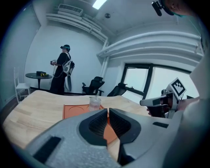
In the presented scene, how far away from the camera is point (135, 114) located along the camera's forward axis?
73 mm

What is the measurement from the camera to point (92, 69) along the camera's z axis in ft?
6.962

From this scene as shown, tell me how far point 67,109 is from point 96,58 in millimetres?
2340

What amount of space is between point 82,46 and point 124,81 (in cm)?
217.7

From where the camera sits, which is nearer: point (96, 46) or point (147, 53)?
point (147, 53)

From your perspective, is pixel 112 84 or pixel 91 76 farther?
pixel 91 76

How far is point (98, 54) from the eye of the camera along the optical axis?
76.96 inches

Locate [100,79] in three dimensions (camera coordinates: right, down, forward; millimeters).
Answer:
(-182, -147, 1586)

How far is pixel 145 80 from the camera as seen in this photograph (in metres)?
1.222

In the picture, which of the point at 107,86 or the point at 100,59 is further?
the point at 100,59

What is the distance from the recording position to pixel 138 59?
122.4 cm

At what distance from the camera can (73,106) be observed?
0.834 ft

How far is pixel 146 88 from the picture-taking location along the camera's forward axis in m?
1.123

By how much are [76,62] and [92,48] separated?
0.938 m

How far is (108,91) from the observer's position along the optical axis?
1.911m

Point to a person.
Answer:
(62, 73)

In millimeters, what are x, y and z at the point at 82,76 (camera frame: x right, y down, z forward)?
(-1002, -301, 1943)

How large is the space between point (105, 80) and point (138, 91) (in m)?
1.338
